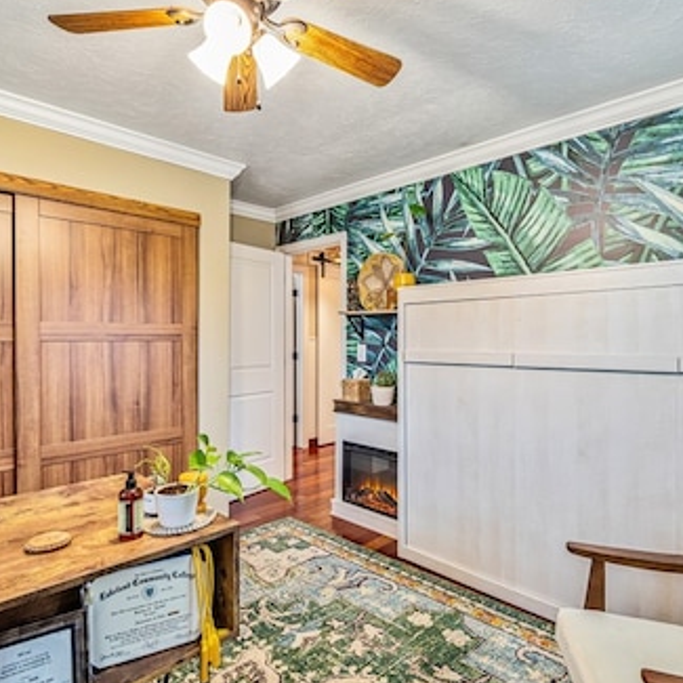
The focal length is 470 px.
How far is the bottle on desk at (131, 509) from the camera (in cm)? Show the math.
Edges: (130, 470), (130, 539)
Actual size: about 19.0 cm
Size in the image = 539 - 470 = 69 px
Depth = focal length * actual size / size in the image = 470 * 19.0 / 69 = 129.4 cm
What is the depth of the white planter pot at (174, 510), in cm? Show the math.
Edges: (177, 483), (177, 530)
Actual size: about 13.1 cm
Size in the image = 530 - 483 = 47 px
Depth = focal length * actual size / size in the image = 470 * 13.1 / 47 = 131.0 cm
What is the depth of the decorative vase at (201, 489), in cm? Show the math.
Edges: (183, 471), (204, 511)
Actual size: about 13.3 cm
Size in the image = sqrt((204 - 183)^2 + (511 - 471)^2) = 45 px
Depth = focal length * actual size / size in the image = 470 * 13.3 / 45 = 138.9 cm
